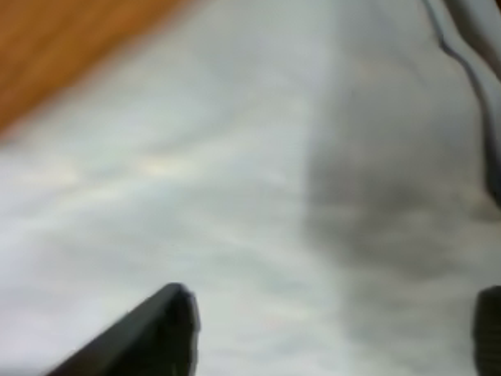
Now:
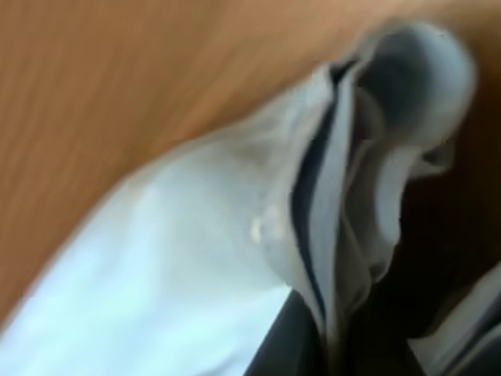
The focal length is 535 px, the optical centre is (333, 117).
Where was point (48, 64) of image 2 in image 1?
out of view
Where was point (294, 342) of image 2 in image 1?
on the gripper
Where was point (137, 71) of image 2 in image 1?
out of view
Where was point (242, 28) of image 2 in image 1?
out of view
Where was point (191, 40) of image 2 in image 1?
out of view
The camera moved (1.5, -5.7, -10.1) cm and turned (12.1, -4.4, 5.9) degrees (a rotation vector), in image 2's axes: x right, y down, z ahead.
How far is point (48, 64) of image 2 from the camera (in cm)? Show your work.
Same point in image 1: out of view, so can't triangulate
Depth ≈ 25.1 cm
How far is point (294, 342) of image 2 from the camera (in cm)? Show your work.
Same point in image 1: it moves with the camera, so can't triangulate
Depth ≈ 6.9 cm
